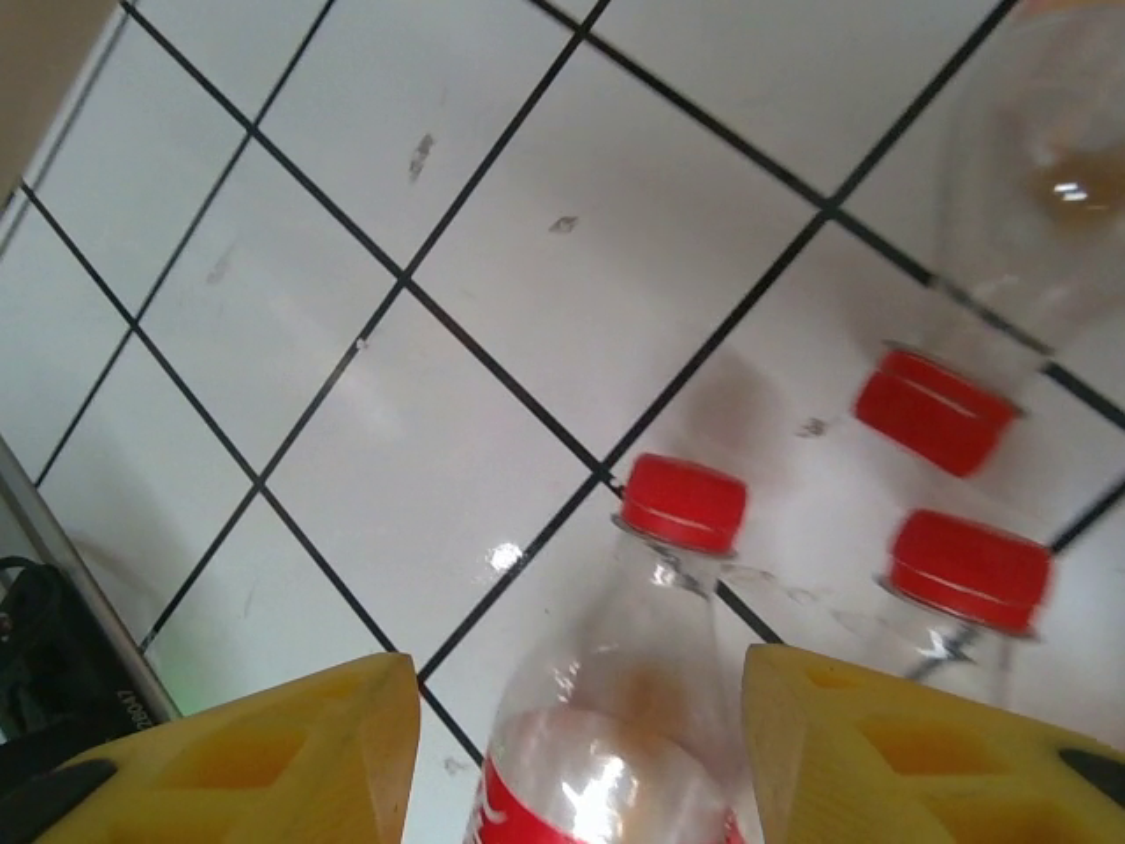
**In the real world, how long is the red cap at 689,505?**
29mm

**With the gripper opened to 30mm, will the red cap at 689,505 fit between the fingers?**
Yep

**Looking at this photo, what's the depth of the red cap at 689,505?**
162mm

